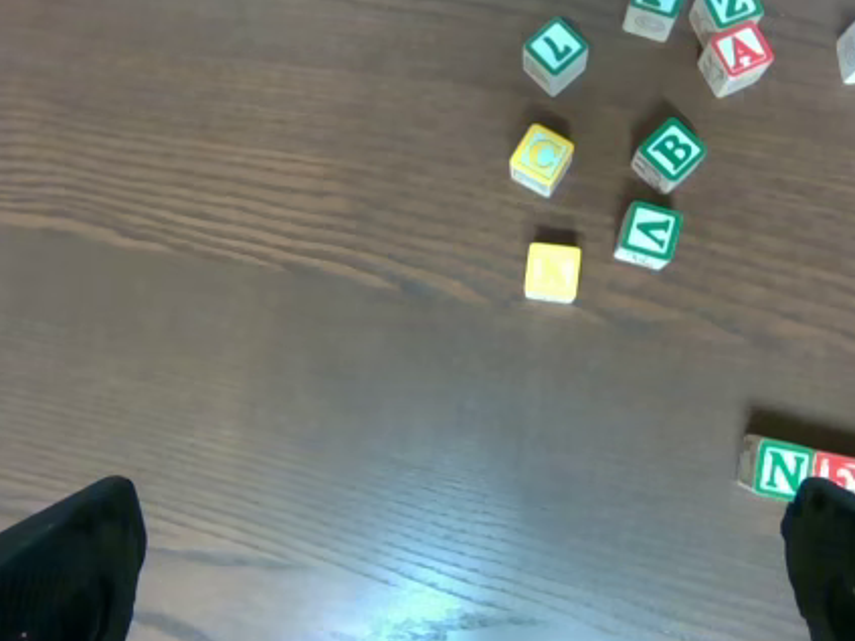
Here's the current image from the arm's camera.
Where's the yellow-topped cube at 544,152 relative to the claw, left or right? right
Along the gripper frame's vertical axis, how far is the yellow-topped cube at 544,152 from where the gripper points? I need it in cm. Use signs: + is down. 3.2
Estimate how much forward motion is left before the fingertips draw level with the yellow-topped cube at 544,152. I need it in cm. 32.2
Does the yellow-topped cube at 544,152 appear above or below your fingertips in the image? above
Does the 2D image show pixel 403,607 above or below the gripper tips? below
